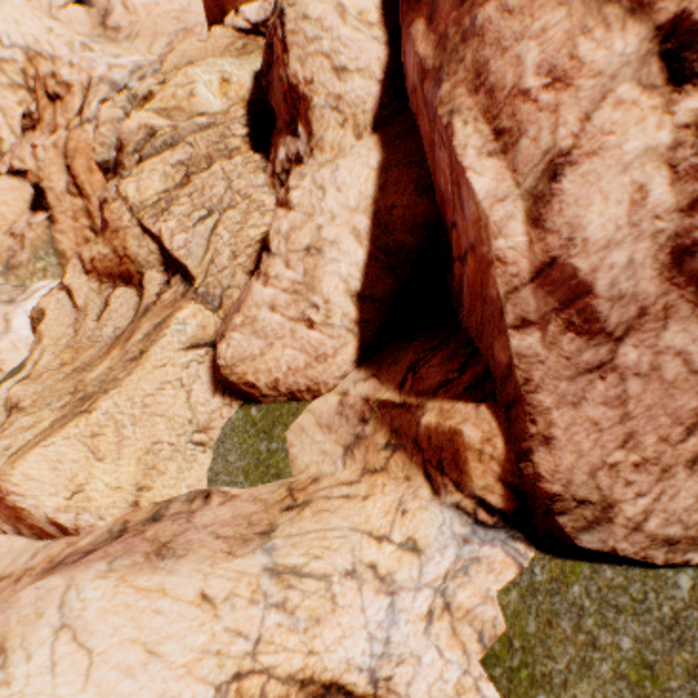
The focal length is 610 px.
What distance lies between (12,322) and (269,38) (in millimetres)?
7288

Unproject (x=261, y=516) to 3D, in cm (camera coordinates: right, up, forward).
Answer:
(-74, -144, 503)

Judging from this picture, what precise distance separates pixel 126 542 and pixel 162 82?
5.70 metres

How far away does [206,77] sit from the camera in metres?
7.91

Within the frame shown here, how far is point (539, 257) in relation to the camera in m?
3.93

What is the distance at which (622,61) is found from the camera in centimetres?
389

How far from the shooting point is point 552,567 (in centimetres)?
412

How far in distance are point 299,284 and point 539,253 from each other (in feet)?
8.28

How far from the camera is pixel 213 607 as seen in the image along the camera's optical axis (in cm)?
387

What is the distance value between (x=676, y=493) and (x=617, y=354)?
3.17 ft

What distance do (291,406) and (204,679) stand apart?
2951 millimetres

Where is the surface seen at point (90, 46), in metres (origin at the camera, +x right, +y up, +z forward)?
(-15.95, 18.21, 41.98)

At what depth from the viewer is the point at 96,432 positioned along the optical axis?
641cm

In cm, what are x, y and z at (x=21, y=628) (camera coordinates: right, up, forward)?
(-209, -180, 372)

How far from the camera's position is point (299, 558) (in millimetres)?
4260

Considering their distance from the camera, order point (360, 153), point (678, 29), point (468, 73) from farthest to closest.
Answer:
point (360, 153) → point (468, 73) → point (678, 29)

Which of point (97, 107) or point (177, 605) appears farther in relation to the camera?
point (97, 107)

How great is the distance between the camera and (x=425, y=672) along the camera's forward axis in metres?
3.86

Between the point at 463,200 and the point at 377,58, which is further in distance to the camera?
the point at 377,58

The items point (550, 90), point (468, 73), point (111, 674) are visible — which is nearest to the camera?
point (111, 674)

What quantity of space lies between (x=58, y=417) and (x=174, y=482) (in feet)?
6.07

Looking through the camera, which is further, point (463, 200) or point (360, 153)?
point (360, 153)

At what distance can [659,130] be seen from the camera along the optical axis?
3619 millimetres
